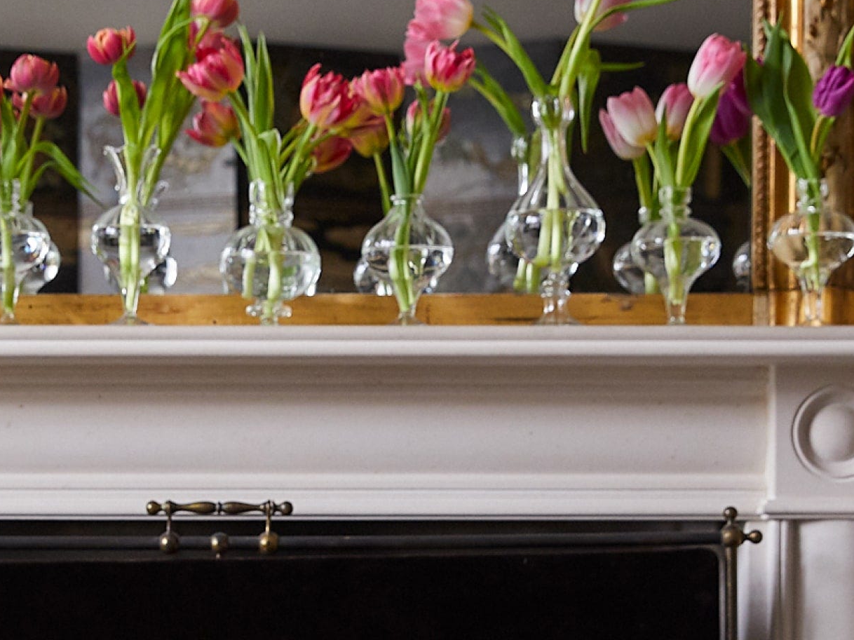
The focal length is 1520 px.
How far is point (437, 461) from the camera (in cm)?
148.1
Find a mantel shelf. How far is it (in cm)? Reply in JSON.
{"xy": [240, 350], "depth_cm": 136.9}
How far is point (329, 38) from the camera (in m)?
1.597
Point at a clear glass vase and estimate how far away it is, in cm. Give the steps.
Position in the image: (555, 215)
Edge pixels: (553, 100), (557, 324)
Apparent size = √((557 − 553)² + (324 − 100)²) = 224 px
True size ≈ 21.7 cm
Distance from the camera = focal length × true size ÷ apparent size = 1520 × 21.7 ÷ 224 = 147.2 cm
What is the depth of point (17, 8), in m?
1.596
